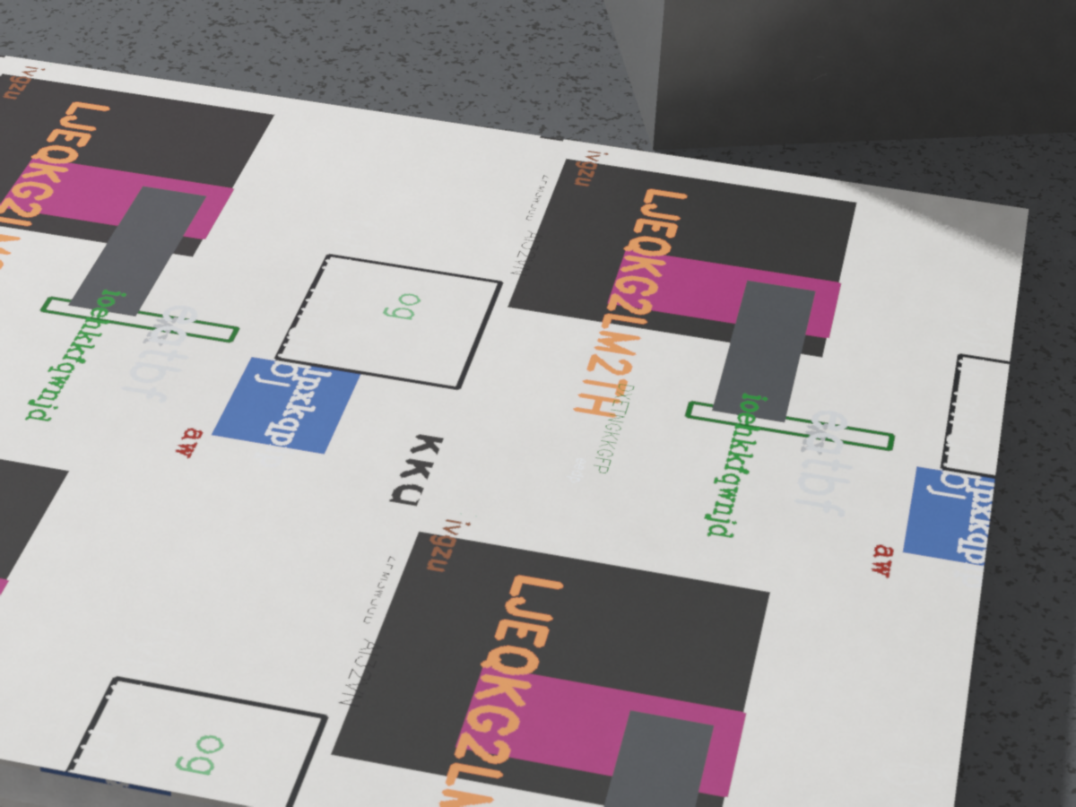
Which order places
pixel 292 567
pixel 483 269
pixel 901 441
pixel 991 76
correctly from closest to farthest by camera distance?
pixel 292 567, pixel 901 441, pixel 483 269, pixel 991 76

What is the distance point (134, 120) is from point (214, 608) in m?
0.131

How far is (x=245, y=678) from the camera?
14.05 inches

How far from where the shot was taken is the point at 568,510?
1.272 ft

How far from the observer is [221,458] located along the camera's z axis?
394 mm

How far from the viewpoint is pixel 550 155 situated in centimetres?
46.5

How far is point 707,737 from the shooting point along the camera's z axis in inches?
13.84

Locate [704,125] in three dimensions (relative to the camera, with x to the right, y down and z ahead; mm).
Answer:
(31, -51, 485)

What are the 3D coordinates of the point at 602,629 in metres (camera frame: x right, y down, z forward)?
(0.009, 0.031, 0.368)

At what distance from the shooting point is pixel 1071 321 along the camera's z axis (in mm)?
449

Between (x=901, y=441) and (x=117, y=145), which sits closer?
(x=901, y=441)

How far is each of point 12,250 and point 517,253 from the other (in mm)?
84

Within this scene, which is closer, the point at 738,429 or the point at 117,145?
the point at 738,429

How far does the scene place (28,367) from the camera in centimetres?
41.0

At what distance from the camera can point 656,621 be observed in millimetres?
369

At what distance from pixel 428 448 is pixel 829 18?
12.9 centimetres

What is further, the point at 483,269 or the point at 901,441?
the point at 483,269

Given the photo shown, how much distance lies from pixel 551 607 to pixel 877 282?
99mm

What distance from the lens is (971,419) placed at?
409mm

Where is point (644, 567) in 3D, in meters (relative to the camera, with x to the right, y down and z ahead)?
(0.015, 0.024, 0.378)

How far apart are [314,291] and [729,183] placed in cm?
7.9

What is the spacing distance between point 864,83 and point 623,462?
12.0 cm

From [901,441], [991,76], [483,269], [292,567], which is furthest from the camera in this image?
[991,76]
